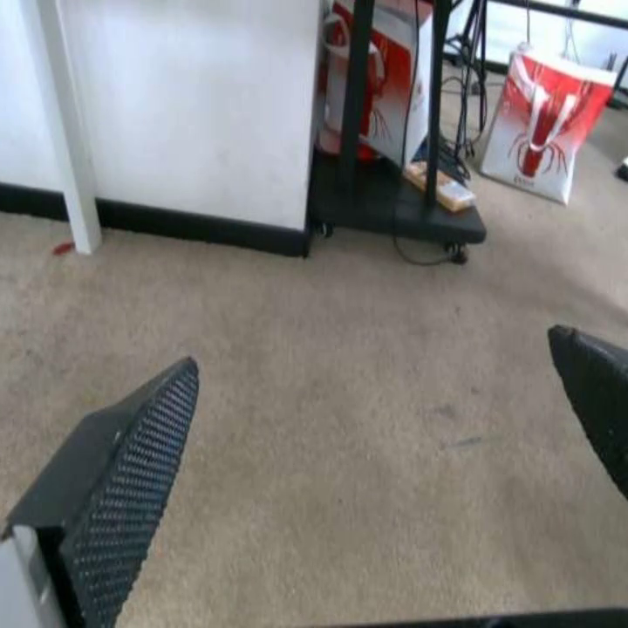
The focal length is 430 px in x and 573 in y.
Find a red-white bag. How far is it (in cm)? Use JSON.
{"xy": [554, 98], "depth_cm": 123.8}
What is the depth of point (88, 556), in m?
0.073
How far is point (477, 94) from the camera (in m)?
1.949
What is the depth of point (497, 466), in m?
0.627
